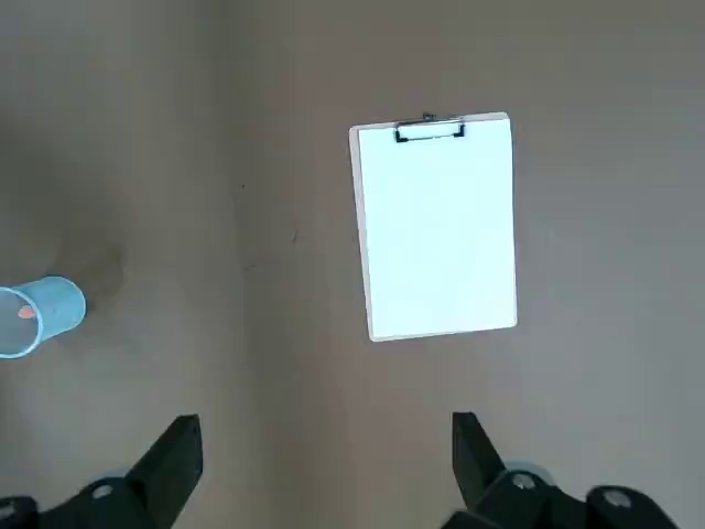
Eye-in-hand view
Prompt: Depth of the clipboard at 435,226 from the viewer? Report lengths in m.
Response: It's 0.608 m away.

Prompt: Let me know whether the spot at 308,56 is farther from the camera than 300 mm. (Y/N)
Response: Y

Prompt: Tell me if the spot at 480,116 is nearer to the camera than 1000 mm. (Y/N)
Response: Y

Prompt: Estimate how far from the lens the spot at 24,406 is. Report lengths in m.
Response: 0.632 m.

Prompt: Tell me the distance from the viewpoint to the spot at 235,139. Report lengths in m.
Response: Close to 0.583 m.

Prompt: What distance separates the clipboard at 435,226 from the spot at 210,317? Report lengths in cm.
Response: I get 35.1 cm.

